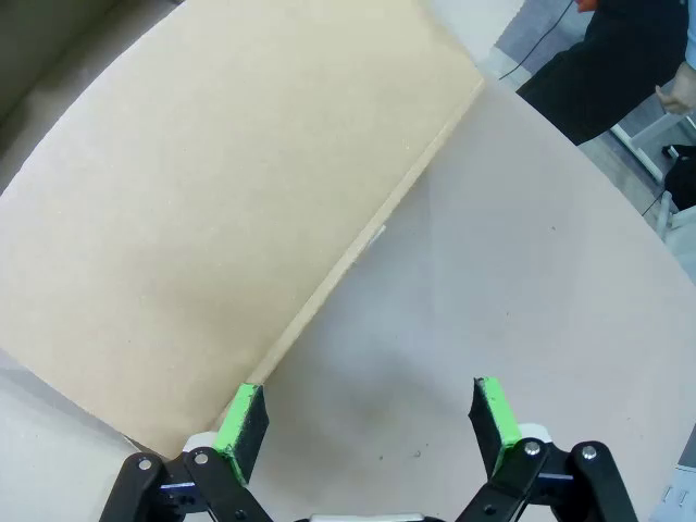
Operator: Where along the depth axis is the spot at pixel x=299, y=201, counting from the camera? Reply in plain English.
Robot: The distance from the camera to the spot at pixel x=299, y=201 is 148 mm.
Operator: Is the spot at pixel x=445, y=36 at a shallower depth than the spot at pixel x=603, y=296? True or false?
Robot: True
Operator: If I'm looking through this camera, how far away is the spot at pixel x=373, y=89? Reply in plain English.
Robot: The scene depth at the spot at pixel x=373, y=89 is 156 mm.
Operator: How far off is the spot at pixel x=238, y=219 from the spot at pixel x=63, y=20? Reply in plain English.
Robot: The straight-line distance between the spot at pixel x=63, y=20 and the spot at pixel x=238, y=219 is 312 mm.
Operator: So how far away from us is the spot at pixel x=63, y=20 in this picture? Reply in plain English.
Robot: The distance between the lens and the spot at pixel x=63, y=20 is 229 mm.
Operator: Tell which is farther away: the spot at pixel x=238, y=219 or the spot at pixel x=338, y=312. Reply in plain English.
Robot: Between the spot at pixel x=238, y=219 and the spot at pixel x=338, y=312, the one lying at greater depth is the spot at pixel x=338, y=312.
